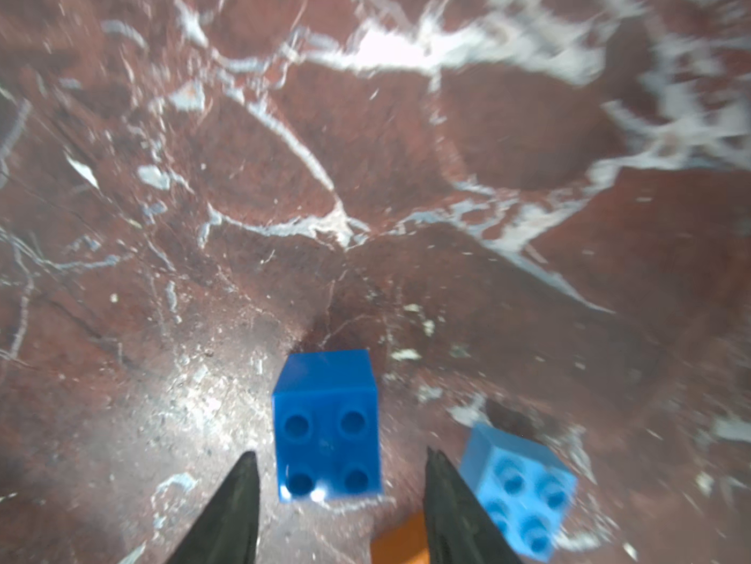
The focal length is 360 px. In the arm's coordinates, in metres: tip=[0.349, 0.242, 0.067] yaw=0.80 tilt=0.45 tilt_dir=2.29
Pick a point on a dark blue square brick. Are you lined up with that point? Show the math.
Dark blue square brick: pixel (325, 426)
Where the gripper would land: (341, 447)
Gap right in the picture ≈ -0.004 m
Gap up in the picture ≈ 0.006 m
Picture right, in the arm's axes = (cos(yaw), sin(yaw)) = (cos(0.80), sin(0.80)) = (0.697, 0.717)
Picture up, in the arm's axes = (-sin(yaw), cos(yaw)) = (-0.717, 0.697)
Move = gap right · picture right + gap up · picture up = -0.004 · (0.697, 0.717) + 0.006 · (-0.717, 0.697) = (-0.007, 0.001) m
New position = tip + move = (0.349, 0.242) + (-0.007, 0.001) = (0.342, 0.243) m
Distance to move = √((-0.007)² + 0.001²) = 0.007 m
Lined up (within 0.02 m)? 0.007 < 0.02, so yes
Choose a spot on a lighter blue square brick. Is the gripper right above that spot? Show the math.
Lighter blue square brick: pixel (517, 487)
Where the gripper would land: (341, 447)
Gap right in the picture ≈ 0.065 m
Gap up in the picture ≈ -0.025 m
Picture right, in the arm's axes = (cos(yaw), sin(yaw)) = (cos(0.80), sin(0.80)) = (0.697, 0.717)
Picture up, in the arm's axes = (-sin(yaw), cos(yaw)) = (-0.717, 0.697)
Move = gap right · picture right + gap up · picture up = 0.065 · (0.697, 0.717) + (-0.025) · (-0.717, 0.697) = (0.063, 0.029) m
New position = tip + move = (0.349, 0.242) + (0.063, 0.029) = (0.412, 0.271) m
Distance to move = √(0.063² + 0.029²) = 0.069 m
Lined up (within 0.02 m)? 0.069 ≥ 0.02, so no
